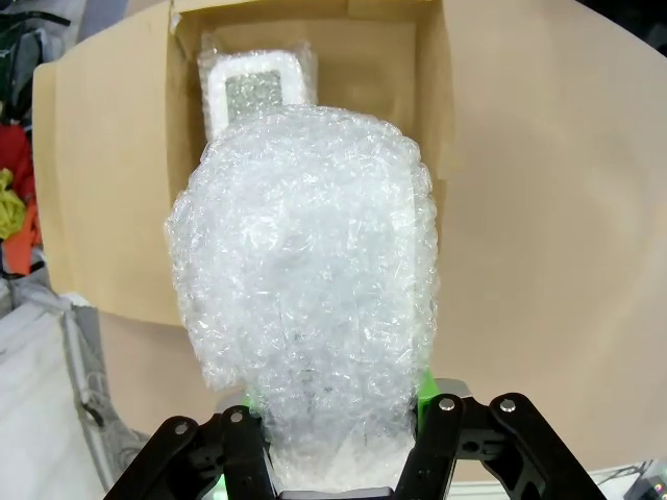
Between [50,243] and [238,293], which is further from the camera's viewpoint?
[50,243]

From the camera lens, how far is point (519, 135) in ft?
1.015

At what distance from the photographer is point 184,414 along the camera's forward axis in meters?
0.406

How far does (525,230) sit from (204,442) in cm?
33.5

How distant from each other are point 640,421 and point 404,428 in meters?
0.592

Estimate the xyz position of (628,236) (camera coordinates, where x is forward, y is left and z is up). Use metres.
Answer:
(0.334, -0.327, 0.022)

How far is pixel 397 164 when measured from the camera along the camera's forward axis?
0.092m

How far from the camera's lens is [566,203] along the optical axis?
32.7 centimetres

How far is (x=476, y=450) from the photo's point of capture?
0.319 feet

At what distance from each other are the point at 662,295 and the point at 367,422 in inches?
18.77

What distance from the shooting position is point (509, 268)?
34.7cm

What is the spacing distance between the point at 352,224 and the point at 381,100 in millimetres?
250

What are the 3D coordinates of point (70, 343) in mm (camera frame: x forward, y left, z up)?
(1356, 1173, -383)

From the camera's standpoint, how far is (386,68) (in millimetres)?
295

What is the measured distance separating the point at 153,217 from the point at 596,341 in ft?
1.571

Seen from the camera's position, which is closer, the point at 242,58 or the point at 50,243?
the point at 242,58

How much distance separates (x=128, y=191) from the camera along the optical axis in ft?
0.833

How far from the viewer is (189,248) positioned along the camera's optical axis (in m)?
0.094

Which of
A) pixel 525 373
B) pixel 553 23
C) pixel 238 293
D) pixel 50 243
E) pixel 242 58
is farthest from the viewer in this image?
pixel 525 373

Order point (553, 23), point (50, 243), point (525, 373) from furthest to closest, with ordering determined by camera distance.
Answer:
point (525, 373) > point (50, 243) > point (553, 23)

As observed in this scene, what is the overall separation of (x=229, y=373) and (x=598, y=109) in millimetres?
396

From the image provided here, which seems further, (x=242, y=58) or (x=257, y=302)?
(x=242, y=58)

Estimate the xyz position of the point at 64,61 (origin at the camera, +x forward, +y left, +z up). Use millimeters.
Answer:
(255, 254, 182)
